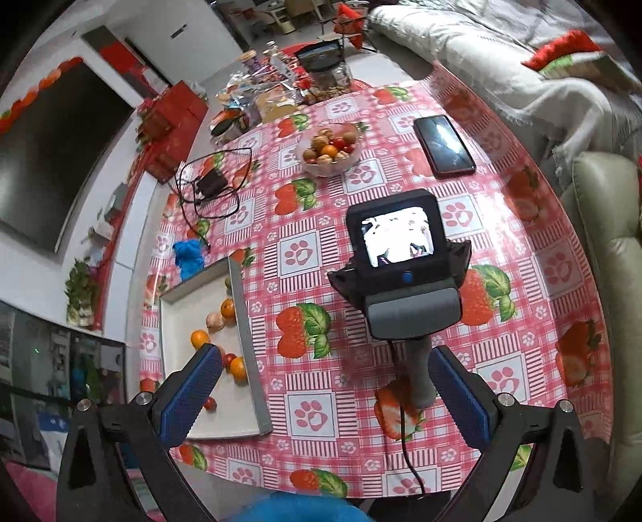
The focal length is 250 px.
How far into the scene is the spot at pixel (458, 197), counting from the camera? Looks like 32.7cm.
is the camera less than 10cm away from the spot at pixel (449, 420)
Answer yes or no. no
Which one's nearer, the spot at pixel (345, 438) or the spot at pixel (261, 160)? The spot at pixel (345, 438) is nearer.
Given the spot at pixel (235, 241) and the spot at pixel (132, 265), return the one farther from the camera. The spot at pixel (132, 265) sits farther back.
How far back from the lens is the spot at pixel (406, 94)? 43.8cm or so.
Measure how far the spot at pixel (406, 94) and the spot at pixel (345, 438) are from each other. Straight line: 67.6cm.
